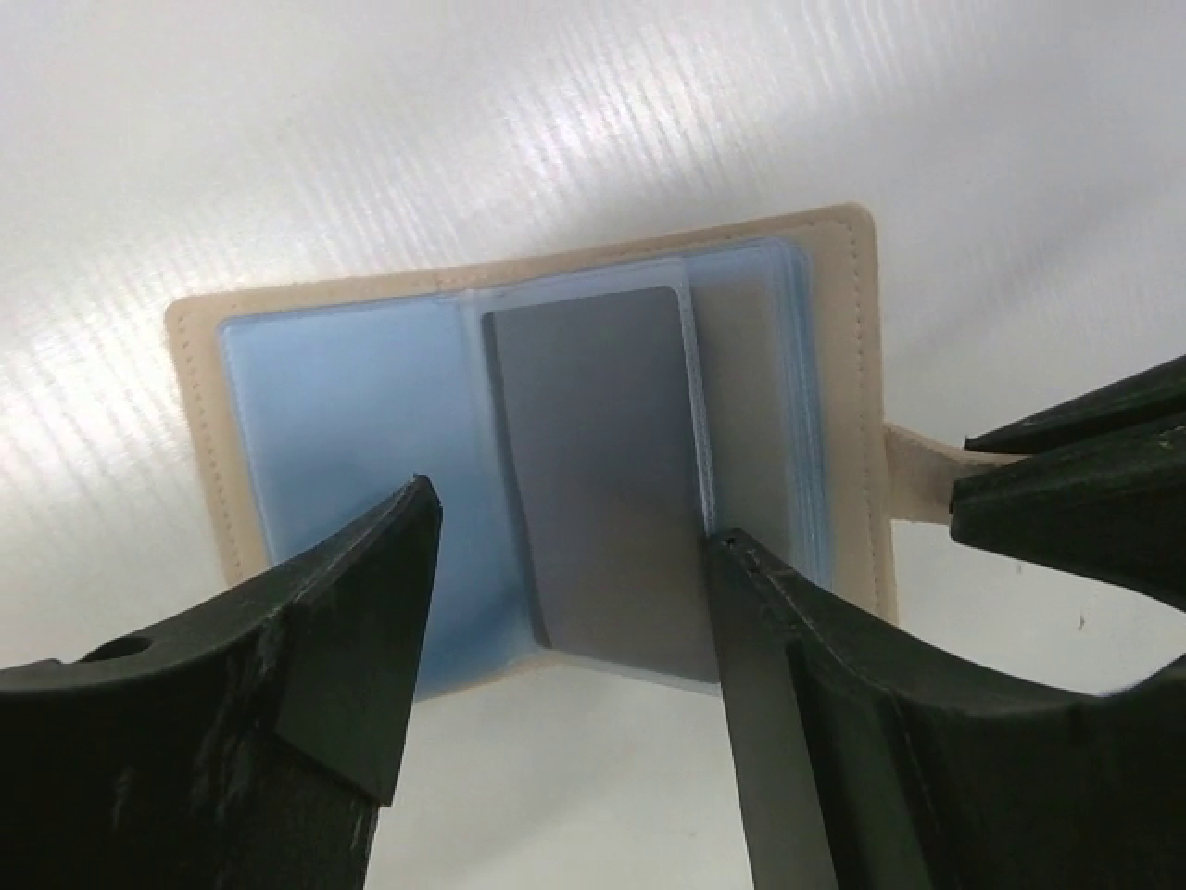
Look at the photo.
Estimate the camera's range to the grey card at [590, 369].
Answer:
~15.6cm
